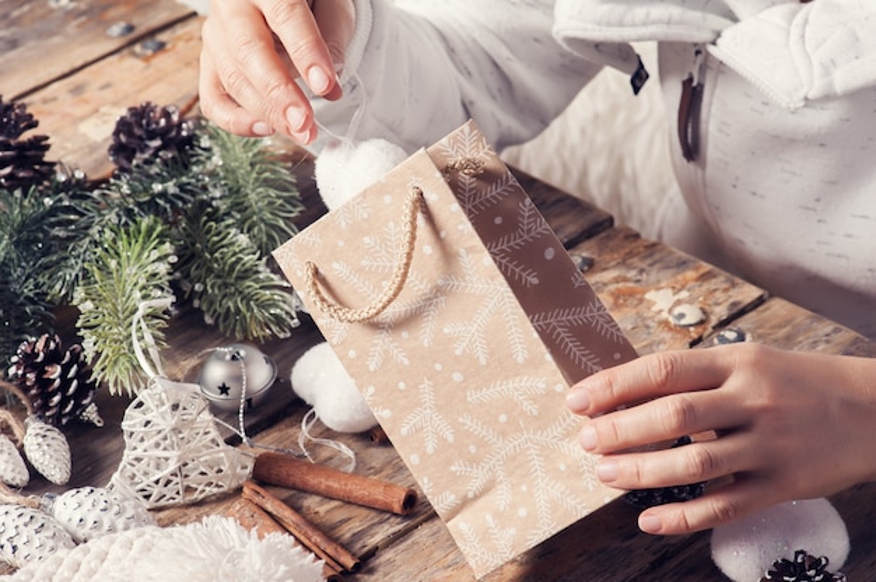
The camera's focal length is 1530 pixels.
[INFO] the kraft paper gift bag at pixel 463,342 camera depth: 0.69 meters.
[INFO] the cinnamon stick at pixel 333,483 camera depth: 0.76 meters.
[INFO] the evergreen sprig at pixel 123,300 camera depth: 0.82 meters.
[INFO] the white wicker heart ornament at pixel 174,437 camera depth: 0.76 meters.
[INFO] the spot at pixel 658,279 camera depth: 0.86 meters.
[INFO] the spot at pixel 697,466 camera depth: 0.67 meters.
